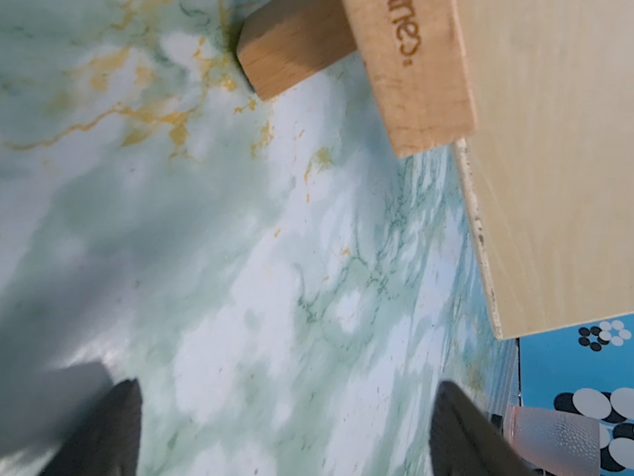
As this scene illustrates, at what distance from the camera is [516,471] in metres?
0.080

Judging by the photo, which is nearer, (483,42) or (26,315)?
(26,315)

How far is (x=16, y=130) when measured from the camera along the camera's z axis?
0.070 m

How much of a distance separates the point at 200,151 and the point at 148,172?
0.017 meters

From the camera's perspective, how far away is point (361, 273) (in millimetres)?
209

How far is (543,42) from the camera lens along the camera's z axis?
0.112 metres

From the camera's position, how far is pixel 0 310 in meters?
0.073

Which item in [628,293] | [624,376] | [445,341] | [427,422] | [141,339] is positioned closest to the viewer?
[141,339]

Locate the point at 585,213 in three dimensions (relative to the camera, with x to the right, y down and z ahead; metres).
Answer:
(0.089, -0.009, 0.165)

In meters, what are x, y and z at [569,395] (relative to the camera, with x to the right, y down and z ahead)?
(0.374, 0.209, 0.786)

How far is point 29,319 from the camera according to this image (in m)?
0.078

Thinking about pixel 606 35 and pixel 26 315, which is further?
pixel 606 35

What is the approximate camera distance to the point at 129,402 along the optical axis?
9.4 centimetres

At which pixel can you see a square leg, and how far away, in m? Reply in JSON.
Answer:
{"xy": [294, 43], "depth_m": 0.112}

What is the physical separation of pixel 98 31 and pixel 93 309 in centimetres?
5.0

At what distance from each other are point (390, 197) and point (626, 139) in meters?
0.110

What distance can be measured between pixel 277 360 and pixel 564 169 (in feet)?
0.341

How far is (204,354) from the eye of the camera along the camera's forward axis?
120mm
